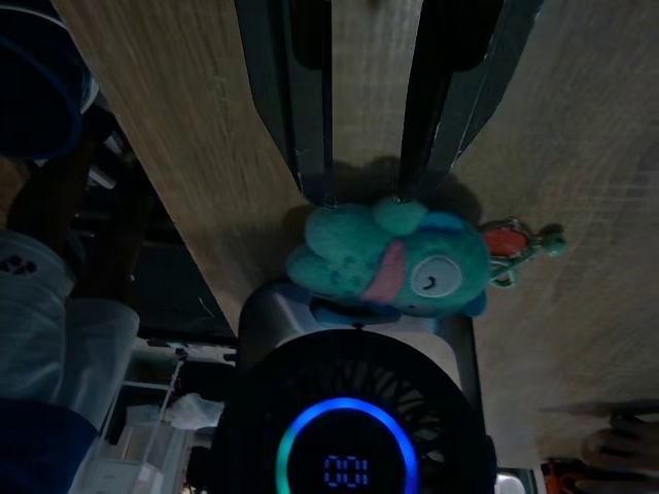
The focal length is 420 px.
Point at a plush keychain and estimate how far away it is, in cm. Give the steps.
Position in the image: (417, 261)
Edge pixels: (306, 237), (489, 272)
Apparent size = √((489 − 306)² + (272 − 237)²) = 186 px
Physical size ≈ 9.0 cm
Depth = focal length × physical size ÷ apparent size = 420 × 9.0 ÷ 186 = 20.3 cm
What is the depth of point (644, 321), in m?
0.30
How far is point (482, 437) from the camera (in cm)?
20.3
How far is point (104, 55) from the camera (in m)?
0.15
